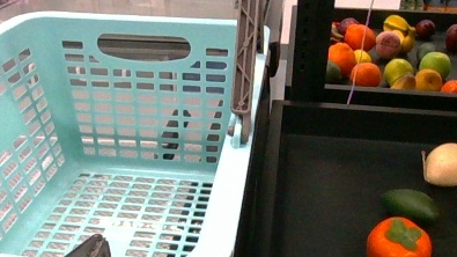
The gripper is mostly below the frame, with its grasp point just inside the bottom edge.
Question: fingers to the pale blue basket at [28, 140] how far
a. 27 centimetres b. 17 centimetres c. 10 centimetres d. 44 centimetres
Answer: d

